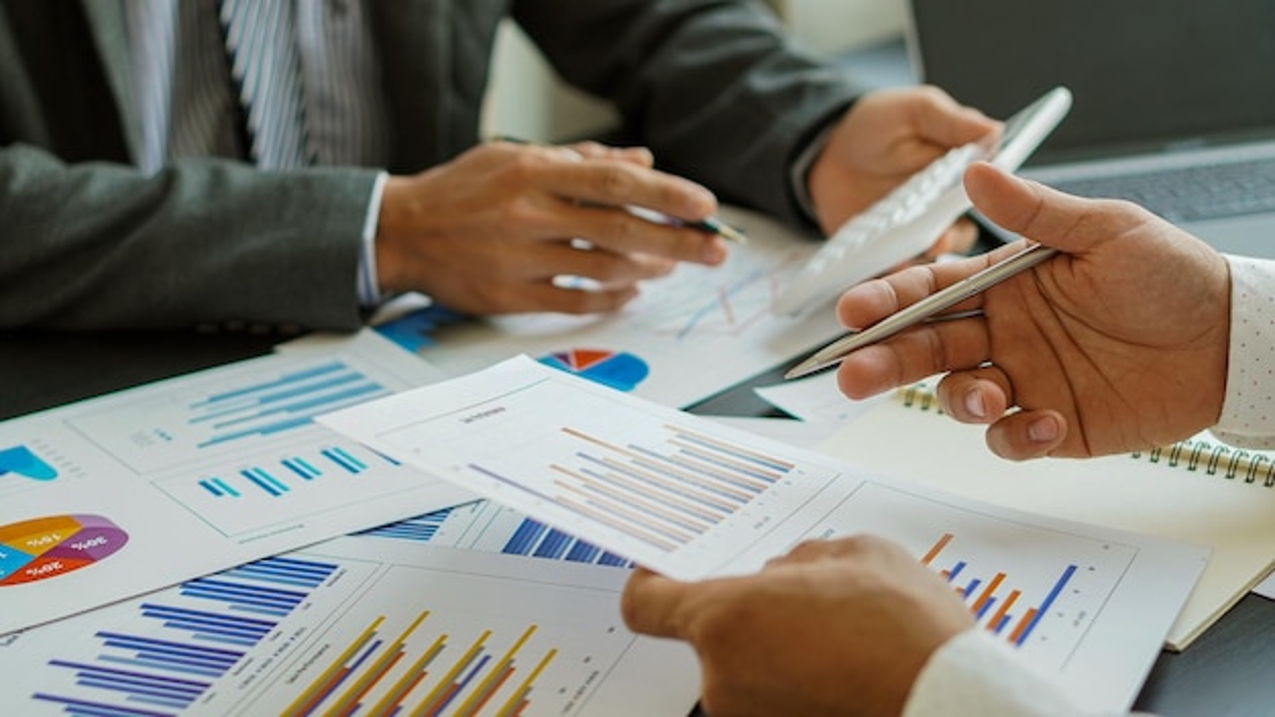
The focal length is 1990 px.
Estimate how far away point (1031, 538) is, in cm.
76.4
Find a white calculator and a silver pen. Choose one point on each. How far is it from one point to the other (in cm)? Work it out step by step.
White calculator: at (915, 210), depth ≈ 98.0 cm
Silver pen: at (923, 310), depth ≈ 79.6 cm
Gap in the image plane ≈ 5.8 cm
Depth gap = 98.0 - 79.6 = 18.4 cm
Straight-line distance = √(gap in the image plane² + depth gap²) = √(5.8² + 18.4²) = 19.3 cm
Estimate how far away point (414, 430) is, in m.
0.751
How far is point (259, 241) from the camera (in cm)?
97.5
